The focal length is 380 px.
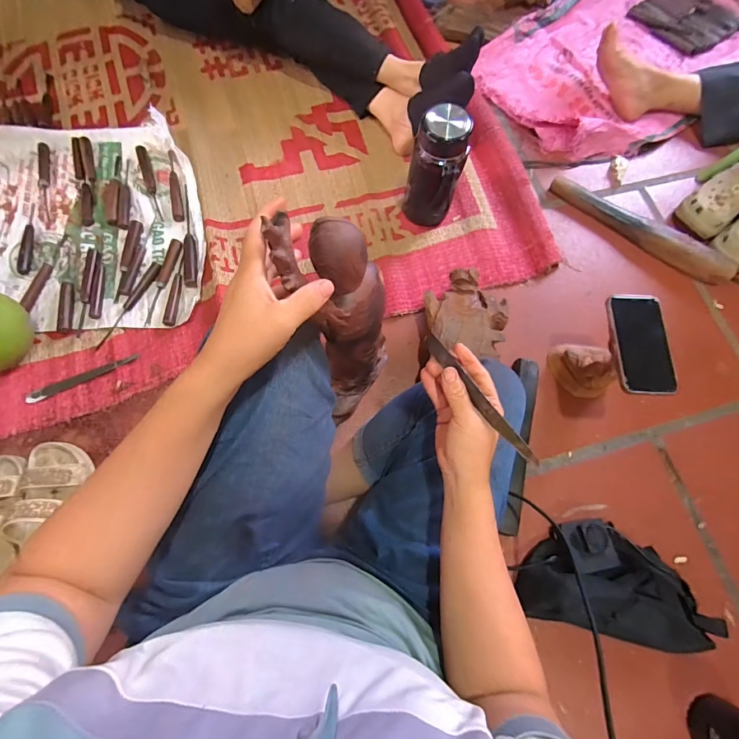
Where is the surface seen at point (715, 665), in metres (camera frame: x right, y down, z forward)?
(0.523, 0.448, 0.585)

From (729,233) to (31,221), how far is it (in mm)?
1388

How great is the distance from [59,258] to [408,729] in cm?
92.2

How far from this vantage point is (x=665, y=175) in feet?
2.859

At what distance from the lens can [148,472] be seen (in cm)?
27.7

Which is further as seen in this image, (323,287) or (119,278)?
(119,278)

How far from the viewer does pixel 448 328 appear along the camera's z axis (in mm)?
645

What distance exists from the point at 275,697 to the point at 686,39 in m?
1.528

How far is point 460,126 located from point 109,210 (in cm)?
69.4

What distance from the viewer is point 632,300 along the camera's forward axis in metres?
0.552

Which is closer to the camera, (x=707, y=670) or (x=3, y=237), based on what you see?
(x=707, y=670)

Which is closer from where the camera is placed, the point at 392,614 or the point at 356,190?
the point at 392,614

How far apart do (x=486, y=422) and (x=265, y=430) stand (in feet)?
0.710

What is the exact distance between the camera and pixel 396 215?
0.812 m

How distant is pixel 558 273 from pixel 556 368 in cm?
21.4

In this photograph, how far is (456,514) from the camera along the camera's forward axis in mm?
379

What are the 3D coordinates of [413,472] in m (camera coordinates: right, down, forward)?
(0.055, 0.127, 0.474)

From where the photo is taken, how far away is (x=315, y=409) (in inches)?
15.52

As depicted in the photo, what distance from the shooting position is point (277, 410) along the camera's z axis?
14.21 inches

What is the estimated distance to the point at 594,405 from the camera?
2.284ft

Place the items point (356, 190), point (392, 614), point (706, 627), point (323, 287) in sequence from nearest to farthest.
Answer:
point (323, 287)
point (392, 614)
point (706, 627)
point (356, 190)

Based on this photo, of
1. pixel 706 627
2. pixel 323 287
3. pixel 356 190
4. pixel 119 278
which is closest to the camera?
pixel 323 287

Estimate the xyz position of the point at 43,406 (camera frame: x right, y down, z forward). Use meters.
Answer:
(-0.568, 0.065, 0.666)
